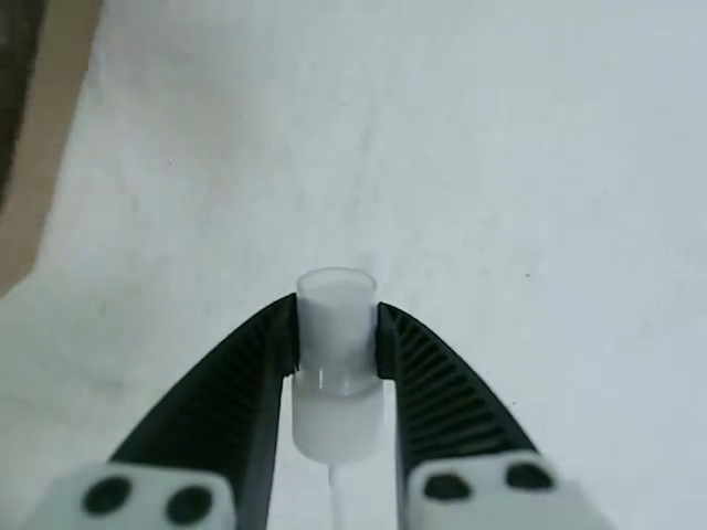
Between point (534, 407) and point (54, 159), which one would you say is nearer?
point (54, 159)

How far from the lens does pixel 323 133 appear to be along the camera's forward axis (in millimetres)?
231

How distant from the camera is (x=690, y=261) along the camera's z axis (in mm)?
286

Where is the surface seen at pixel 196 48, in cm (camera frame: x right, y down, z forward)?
(-6.4, -9.0, 21.4)

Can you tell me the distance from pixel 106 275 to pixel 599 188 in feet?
0.816

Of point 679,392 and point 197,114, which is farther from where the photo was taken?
point 679,392

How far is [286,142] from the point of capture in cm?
22.9

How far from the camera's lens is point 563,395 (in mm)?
294

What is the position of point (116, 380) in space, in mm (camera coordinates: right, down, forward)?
(-109, 57, 239)

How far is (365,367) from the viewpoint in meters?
0.136

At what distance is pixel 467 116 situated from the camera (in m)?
0.243

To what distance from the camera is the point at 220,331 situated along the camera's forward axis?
9.61 inches

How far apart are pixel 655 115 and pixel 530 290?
11.2 centimetres

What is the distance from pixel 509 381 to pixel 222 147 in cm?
19.9

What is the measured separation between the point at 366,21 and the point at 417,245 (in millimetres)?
106

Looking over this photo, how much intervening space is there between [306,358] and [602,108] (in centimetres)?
21.4

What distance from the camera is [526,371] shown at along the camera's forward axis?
0.284m

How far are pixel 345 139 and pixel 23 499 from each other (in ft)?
0.770

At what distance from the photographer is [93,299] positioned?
22.9cm

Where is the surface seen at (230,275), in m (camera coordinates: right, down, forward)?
(-0.055, 0.008, 0.238)

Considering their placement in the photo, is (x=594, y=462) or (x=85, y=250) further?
(x=594, y=462)
